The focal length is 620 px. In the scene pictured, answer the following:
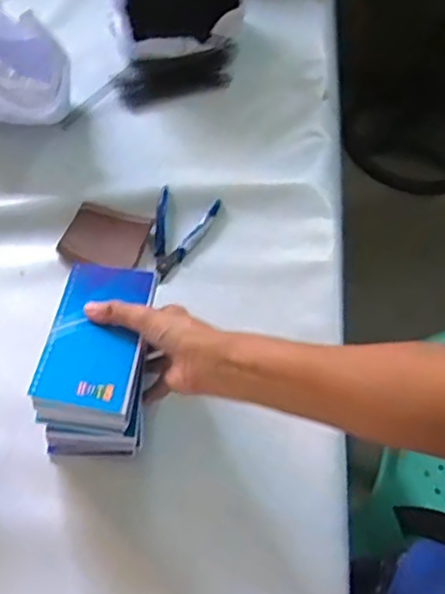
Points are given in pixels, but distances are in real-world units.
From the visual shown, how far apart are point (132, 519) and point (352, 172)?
157.2 centimetres

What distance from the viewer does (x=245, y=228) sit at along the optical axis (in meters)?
0.73

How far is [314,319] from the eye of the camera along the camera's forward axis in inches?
26.87

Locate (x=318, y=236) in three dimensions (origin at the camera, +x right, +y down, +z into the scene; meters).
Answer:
(0.105, -0.073, 0.729)

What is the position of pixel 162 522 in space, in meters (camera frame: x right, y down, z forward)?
(-0.055, 0.189, 0.561)

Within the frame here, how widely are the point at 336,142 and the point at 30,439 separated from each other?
1.743 ft

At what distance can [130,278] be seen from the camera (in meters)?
0.56

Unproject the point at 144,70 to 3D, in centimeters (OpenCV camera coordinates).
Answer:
(-10.9, -32.3, 83.6)

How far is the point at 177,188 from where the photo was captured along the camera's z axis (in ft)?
2.42

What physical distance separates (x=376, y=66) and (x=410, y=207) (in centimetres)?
45.5

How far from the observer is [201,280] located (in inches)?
27.48

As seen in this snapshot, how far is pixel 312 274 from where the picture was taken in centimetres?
70.3

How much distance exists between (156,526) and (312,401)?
198 millimetres

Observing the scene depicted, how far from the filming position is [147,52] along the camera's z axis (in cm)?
81.1

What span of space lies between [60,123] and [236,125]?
0.24m

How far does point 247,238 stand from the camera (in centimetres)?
72.7

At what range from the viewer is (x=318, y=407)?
46.0 cm

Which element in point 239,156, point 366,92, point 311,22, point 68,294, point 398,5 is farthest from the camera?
point 366,92

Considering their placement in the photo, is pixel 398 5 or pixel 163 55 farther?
pixel 398 5

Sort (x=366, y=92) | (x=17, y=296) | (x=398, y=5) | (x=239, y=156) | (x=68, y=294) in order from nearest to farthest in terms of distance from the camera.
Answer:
(x=68, y=294)
(x=17, y=296)
(x=239, y=156)
(x=398, y=5)
(x=366, y=92)

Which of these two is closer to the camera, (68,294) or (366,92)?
(68,294)

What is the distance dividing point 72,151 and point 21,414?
338 millimetres

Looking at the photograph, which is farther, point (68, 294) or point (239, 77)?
point (239, 77)
